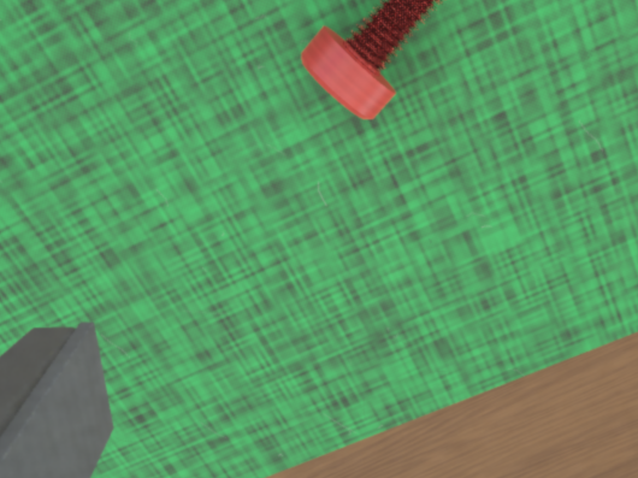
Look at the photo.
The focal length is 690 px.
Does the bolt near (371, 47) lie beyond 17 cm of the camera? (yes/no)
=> yes
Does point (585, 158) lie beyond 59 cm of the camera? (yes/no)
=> no
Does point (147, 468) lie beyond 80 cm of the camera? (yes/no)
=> no
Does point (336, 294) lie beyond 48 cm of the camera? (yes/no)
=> no
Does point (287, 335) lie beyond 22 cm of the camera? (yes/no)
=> yes
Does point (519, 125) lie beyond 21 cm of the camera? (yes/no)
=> yes
